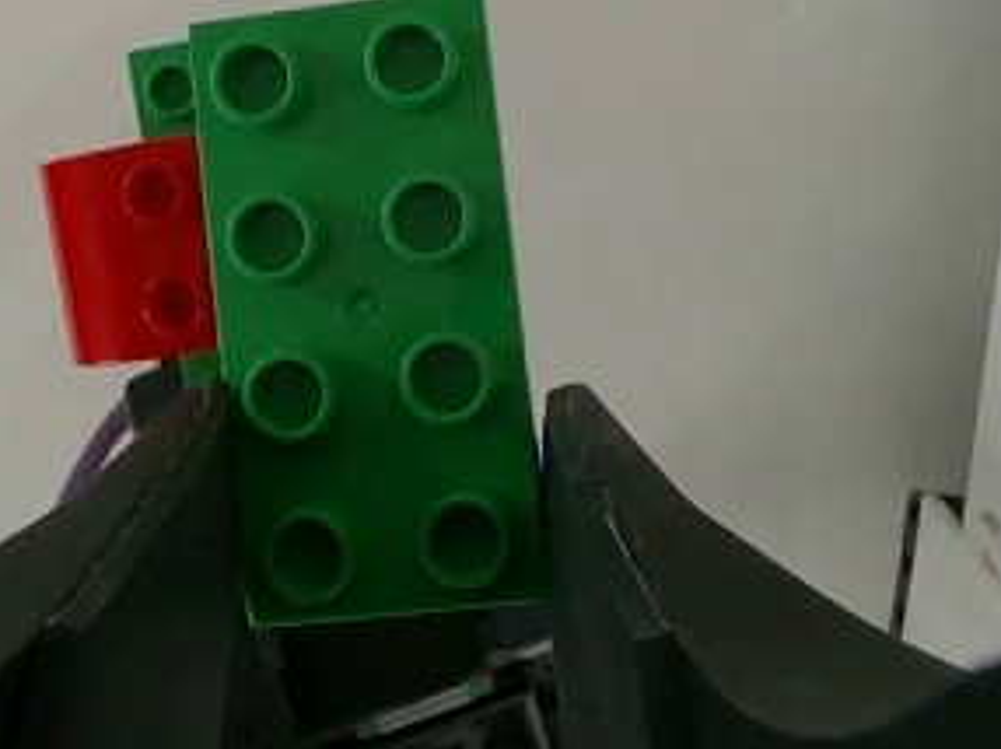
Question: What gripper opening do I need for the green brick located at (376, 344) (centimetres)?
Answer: 3.0 centimetres

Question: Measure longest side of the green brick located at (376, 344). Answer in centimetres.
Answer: 6.1 centimetres

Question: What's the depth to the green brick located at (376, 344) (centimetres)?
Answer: 13.7 centimetres

